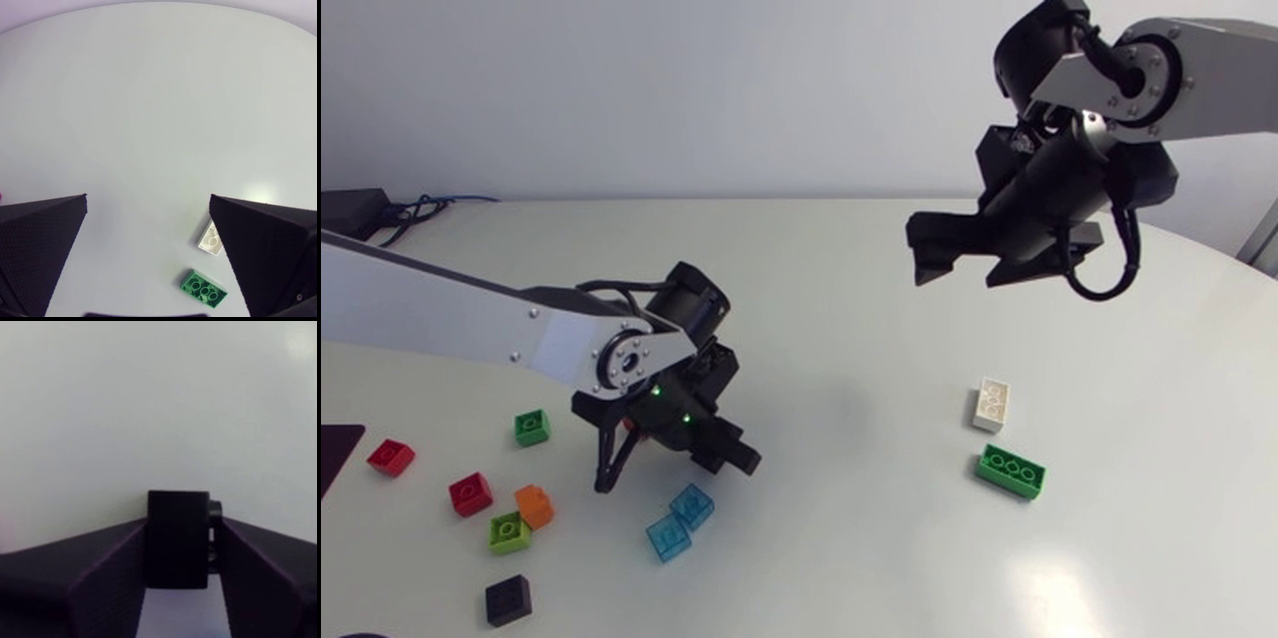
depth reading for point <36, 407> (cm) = 13
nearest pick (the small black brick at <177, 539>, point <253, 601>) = point <253, 601>
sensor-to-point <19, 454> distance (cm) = 13
